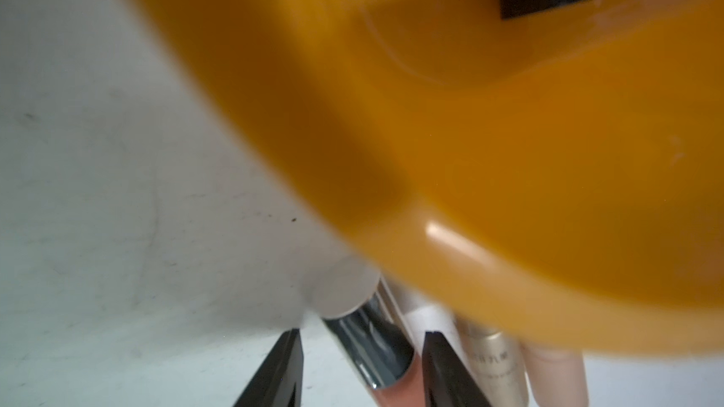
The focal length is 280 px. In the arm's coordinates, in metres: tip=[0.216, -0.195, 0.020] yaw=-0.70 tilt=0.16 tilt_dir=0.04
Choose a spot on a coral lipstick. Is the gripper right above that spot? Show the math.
Coral lipstick: at (384, 357)
Going straight down, the gripper lands at: (372, 346)
Offset right in the picture ≈ 0.001 m
Offset up in the picture ≈ 0.009 m, ignoring height (the point only appears below the landing spot because of the viewpoint)
Picture right, in the arm's axes = (cos(yaw), sin(yaw)) = (cos(-0.70), sin(-0.70)) = (0.765, -0.644)
Picture up, in the arm's axes = (-sin(yaw), cos(yaw)) = (0.644, 0.765)
Move = offset right × picture right + offset up × picture up = 0.001 × (0.765, -0.644) + 0.009 × (0.644, 0.765) = (0.007, 0.006) m
New position = tip + move = (0.216, -0.195) + (0.007, 0.006) = (0.223, -0.189) m
Distance to move = √(0.007² + 0.006²) = 0.009 m
Lined up (within 0.02 m)? 0.009 < 0.02, so yes
